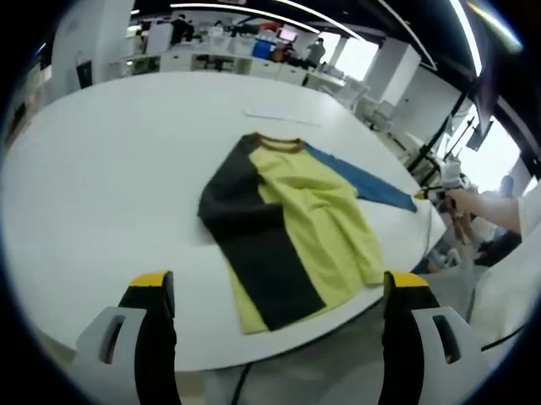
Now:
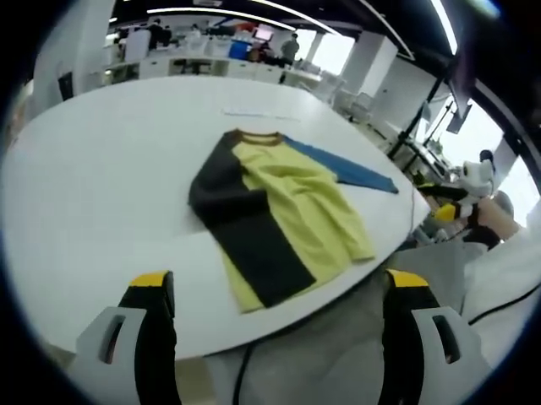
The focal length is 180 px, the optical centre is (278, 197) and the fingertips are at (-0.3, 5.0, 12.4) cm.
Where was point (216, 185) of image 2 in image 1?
[230, 194]
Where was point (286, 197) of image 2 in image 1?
[303, 212]
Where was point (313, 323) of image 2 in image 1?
[318, 347]
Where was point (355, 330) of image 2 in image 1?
[358, 354]
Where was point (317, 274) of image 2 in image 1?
[327, 298]
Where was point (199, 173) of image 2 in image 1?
[213, 179]
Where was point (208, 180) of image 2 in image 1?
[221, 188]
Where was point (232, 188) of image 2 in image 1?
[246, 199]
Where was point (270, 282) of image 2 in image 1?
[277, 304]
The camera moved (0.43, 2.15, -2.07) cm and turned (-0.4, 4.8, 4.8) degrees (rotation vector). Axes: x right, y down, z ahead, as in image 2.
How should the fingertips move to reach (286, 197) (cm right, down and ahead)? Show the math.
Same point in image 1: (303, 212)
Lens distortion: too large to triangulate
Estimated depth ≈ 31.1 cm
Right of the camera ≈ 1.4 cm
Down from the camera ≈ -0.2 cm
From the fingertips = (right, down, depth) − fingertips = (1.4, -0.2, 31.1) − (-0.3, 5.0, 12.4) = (1.7, -5.2, 18.7) cm
Between the fingers? no
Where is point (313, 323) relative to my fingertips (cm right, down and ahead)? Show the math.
Same point in image 1: (318, 347)
Lens distortion: too large to triangulate
Estimated depth ≈ 21.3 cm
Right of the camera ≈ 5.2 cm
Down from the camera ≈ 18.5 cm
From the fingertips = (right, down, depth) − fingertips = (5.2, 18.5, 21.3) − (-0.3, 5.0, 12.4) = (5.5, 13.5, 8.9) cm
Between the fingers? no
